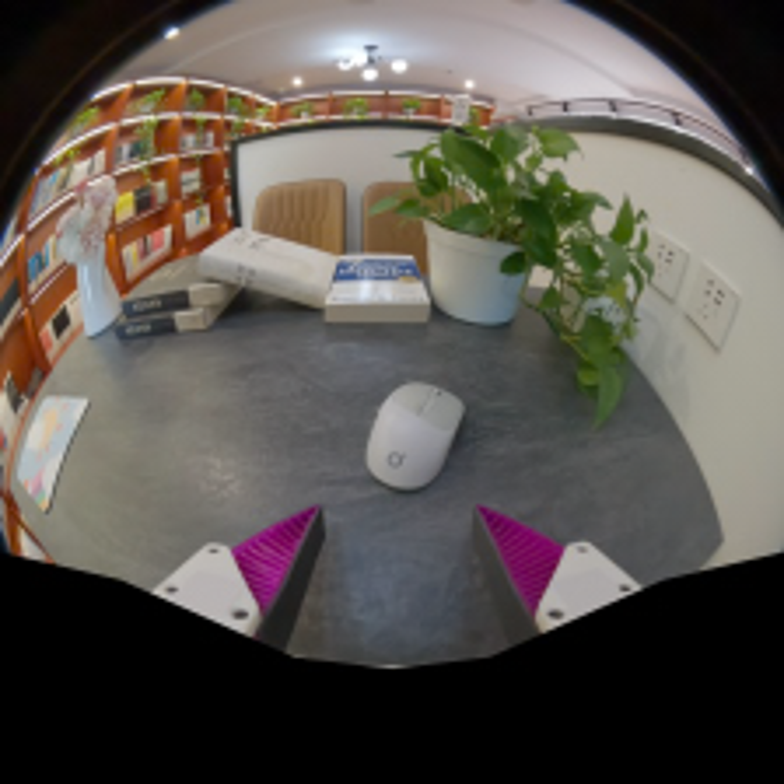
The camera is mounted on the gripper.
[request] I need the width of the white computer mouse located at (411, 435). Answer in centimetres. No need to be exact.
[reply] roughly 6 cm
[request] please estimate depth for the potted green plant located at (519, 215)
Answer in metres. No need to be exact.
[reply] Estimated at 0.25 m.
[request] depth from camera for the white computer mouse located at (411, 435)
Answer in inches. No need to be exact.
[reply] 9 in from the camera.
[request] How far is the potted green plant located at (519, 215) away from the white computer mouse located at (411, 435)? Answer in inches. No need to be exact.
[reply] approx 9 in
